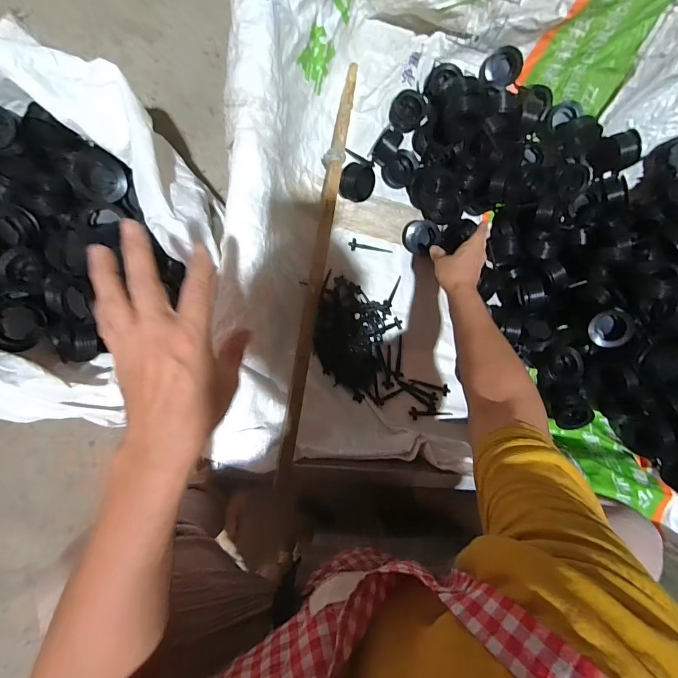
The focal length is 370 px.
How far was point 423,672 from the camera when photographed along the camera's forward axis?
8.42 inches

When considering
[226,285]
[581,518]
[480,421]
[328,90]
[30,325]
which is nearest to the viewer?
[581,518]

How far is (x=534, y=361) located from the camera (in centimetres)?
64.4

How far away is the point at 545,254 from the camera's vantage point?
62.7cm

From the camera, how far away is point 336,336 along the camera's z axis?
0.642 m

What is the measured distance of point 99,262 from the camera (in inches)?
10.26

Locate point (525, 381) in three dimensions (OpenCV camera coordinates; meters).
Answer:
(0.195, 0.044, 0.380)

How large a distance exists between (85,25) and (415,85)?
58.6cm

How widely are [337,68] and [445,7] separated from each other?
182mm

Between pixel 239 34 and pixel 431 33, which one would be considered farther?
pixel 431 33

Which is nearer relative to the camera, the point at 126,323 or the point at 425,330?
the point at 126,323

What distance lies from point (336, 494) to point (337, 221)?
548 mm

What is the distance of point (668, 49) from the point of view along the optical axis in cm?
56.3

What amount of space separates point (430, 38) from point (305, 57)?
0.785 feet

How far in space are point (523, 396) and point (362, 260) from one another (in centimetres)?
37.8

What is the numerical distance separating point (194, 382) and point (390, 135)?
539 millimetres

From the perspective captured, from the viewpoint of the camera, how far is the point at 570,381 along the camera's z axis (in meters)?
0.615

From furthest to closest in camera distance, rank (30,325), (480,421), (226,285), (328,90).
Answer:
(328,90) → (30,325) → (226,285) → (480,421)

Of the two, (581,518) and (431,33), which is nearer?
(581,518)

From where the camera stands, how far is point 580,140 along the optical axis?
2.104ft

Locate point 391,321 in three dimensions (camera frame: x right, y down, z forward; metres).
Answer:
(0.095, -0.032, 0.662)

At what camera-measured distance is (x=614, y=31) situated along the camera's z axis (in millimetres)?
583

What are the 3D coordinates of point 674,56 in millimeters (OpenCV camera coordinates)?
(515, -434, 558)
